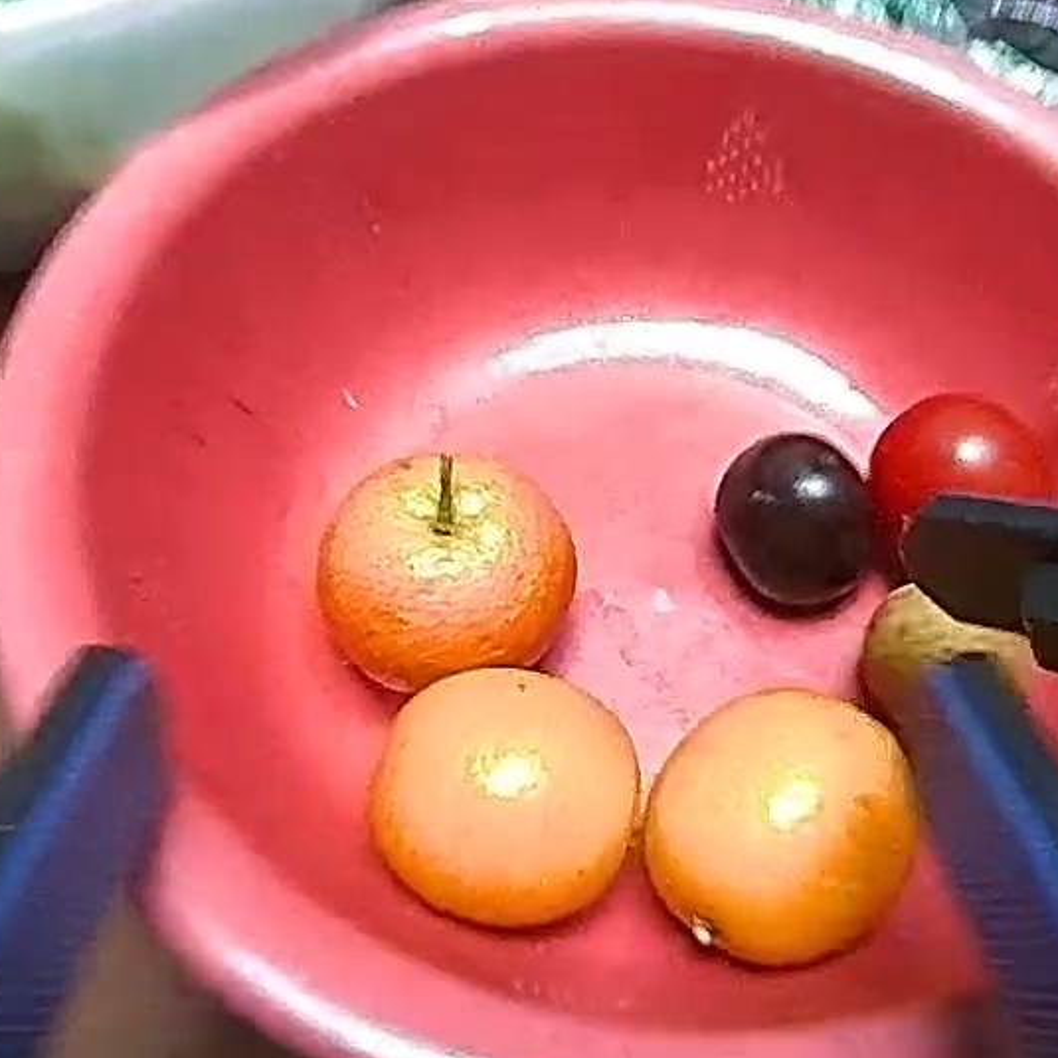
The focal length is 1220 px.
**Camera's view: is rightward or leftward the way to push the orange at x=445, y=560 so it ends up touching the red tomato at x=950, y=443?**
rightward

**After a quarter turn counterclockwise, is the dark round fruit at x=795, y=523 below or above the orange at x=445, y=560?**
above

